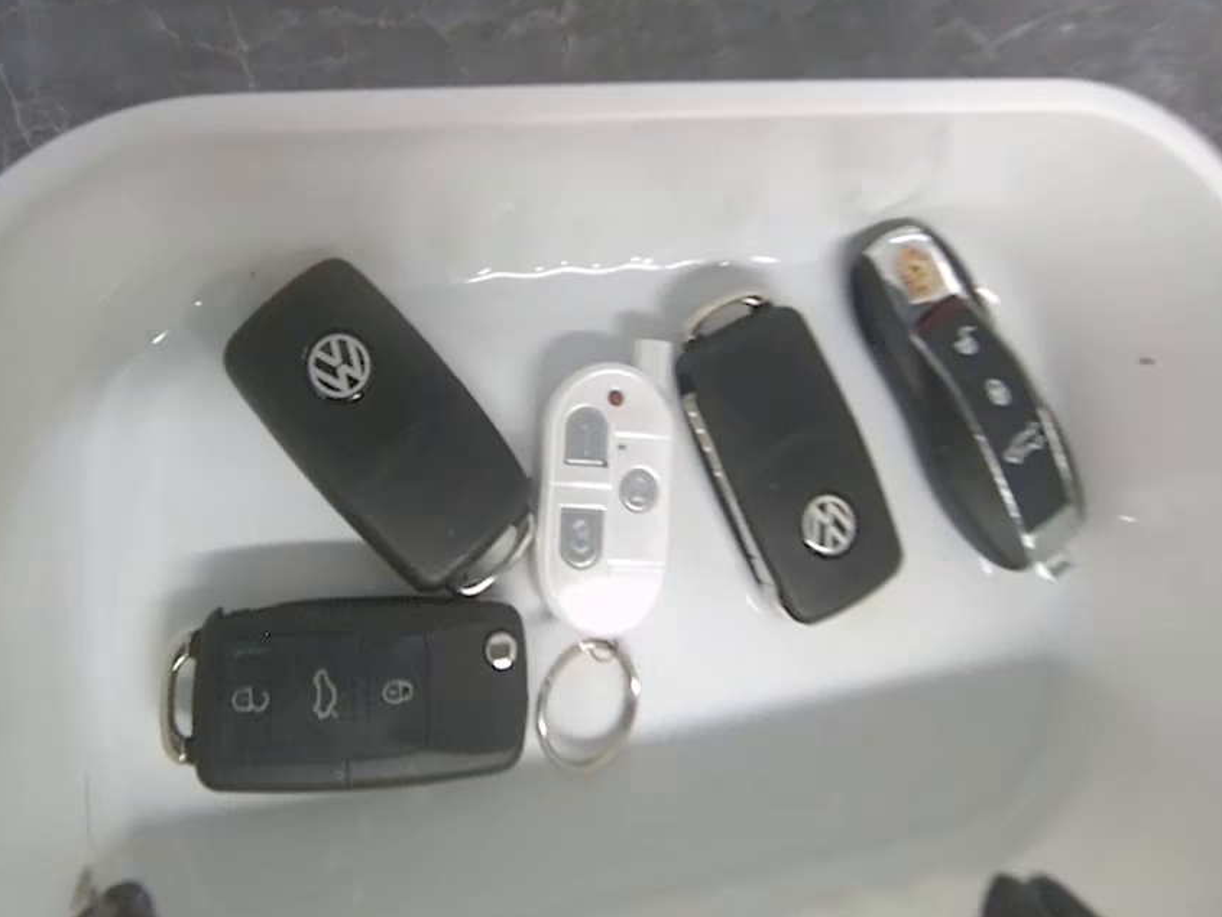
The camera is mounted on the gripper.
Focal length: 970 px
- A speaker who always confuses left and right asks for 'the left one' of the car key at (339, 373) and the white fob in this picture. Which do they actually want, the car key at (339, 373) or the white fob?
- the white fob
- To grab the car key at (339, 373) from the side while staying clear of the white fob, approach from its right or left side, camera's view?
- left
